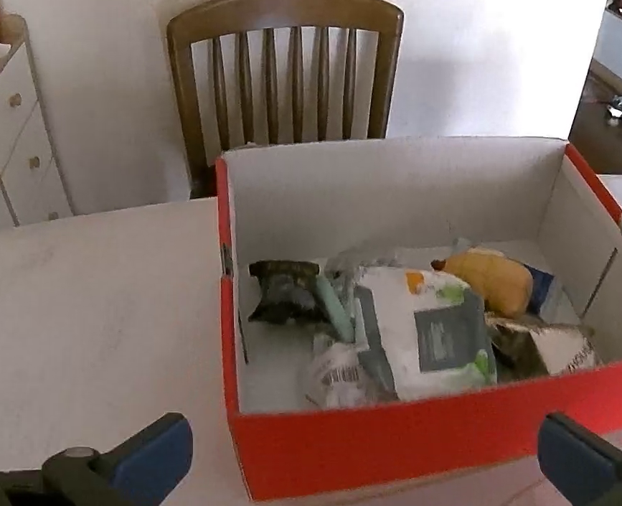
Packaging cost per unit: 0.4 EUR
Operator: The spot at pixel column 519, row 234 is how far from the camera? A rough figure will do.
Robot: 45 cm.
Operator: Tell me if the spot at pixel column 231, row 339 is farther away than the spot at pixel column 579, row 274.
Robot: No.
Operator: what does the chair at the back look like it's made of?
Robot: The chair appears to be made of wood.
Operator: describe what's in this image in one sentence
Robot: An open red box with a white interior sits on a pale table holding several packets and other items, with a wooden chair behind it and dark blue gripper fingers at the bottom edges.
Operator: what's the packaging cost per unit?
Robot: 0.4 EUR
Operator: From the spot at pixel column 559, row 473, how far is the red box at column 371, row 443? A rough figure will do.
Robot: 15 cm.
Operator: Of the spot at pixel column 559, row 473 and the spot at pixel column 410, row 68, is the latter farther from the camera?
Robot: Yes.
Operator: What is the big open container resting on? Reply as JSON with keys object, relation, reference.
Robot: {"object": "open box", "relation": "on", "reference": "table"}
